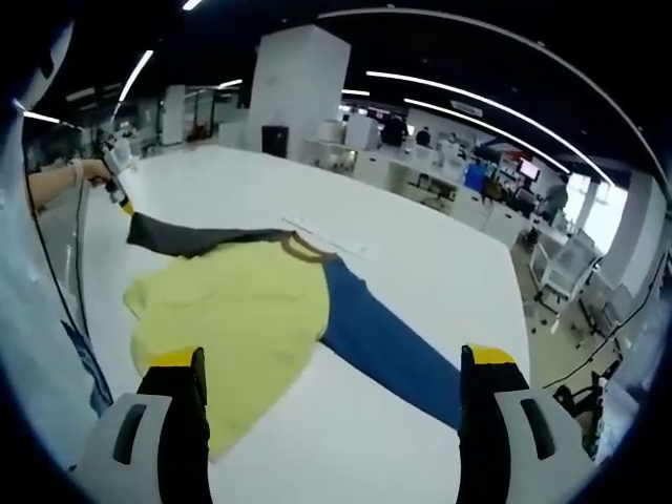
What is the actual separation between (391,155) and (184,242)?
8.207 ft

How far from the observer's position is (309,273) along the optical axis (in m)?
0.44

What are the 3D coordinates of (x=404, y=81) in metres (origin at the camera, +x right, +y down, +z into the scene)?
(1.860, -4.380, 4.248)

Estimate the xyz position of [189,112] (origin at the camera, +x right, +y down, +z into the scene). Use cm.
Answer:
(-412.6, -401.8, 449.7)

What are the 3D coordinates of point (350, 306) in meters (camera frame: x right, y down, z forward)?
(0.031, 0.096, 0.383)

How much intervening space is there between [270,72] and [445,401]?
3748 mm

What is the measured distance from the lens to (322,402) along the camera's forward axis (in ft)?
0.77

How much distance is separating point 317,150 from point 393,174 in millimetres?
1225

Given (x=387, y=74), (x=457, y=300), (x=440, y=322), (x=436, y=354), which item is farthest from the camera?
(x=387, y=74)

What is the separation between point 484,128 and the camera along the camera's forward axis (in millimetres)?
4663

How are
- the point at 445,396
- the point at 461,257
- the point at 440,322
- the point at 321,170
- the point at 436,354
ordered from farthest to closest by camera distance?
the point at 321,170
the point at 461,257
the point at 440,322
the point at 436,354
the point at 445,396

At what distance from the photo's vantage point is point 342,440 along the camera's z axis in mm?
192

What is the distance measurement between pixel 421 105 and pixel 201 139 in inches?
260.53

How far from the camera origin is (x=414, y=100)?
16.675ft

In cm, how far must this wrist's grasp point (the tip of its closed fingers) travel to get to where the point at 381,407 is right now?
19.1

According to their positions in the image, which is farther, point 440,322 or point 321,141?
point 321,141

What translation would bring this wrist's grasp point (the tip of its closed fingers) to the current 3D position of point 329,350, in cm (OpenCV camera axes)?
(-1.6, 8.9, 17.7)

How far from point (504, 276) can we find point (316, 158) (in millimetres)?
3006

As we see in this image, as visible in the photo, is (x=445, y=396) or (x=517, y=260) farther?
(x=517, y=260)

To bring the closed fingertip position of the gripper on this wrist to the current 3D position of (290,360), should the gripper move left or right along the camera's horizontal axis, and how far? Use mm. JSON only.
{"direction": "left", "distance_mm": 69}

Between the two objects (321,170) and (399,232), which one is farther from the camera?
(321,170)

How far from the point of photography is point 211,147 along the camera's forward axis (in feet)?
5.20

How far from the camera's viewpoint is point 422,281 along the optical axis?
47.8 cm

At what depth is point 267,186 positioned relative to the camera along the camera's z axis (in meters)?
0.84

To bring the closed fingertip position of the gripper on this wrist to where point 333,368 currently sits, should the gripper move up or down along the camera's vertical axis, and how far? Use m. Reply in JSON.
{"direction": "down", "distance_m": 0.107}

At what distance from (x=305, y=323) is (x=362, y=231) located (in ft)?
1.22

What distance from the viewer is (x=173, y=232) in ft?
1.55
